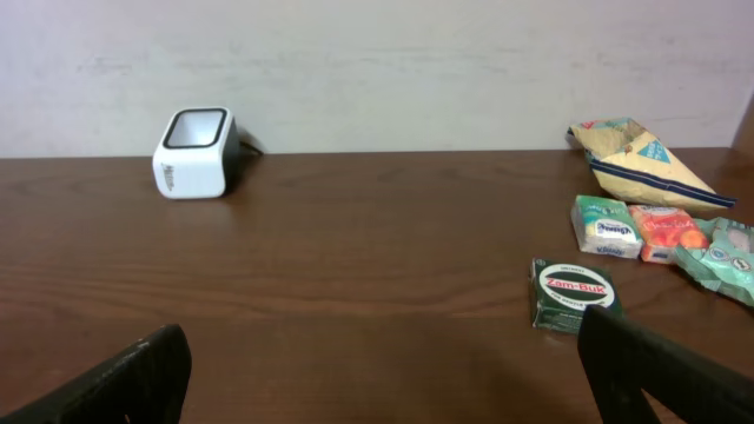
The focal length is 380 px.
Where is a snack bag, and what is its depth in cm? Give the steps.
Position in the image: (642, 174)
Endpoints: (625, 199), (665, 148)
Size in pixels = sqrt((665 - 625)**2 + (199 - 148)**2) = 65 px
Physical size ~ 6.7 cm
Depth = focal length * physical size / size in pixels = 380 * 6.7 / 65 = 39.2 cm
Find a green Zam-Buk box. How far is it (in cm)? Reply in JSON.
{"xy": [569, 287], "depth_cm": 30.8}
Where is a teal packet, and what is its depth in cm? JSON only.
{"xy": [719, 265], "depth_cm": 32.9}
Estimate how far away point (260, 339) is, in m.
0.305
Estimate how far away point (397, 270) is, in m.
0.374
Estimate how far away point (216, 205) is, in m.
0.489
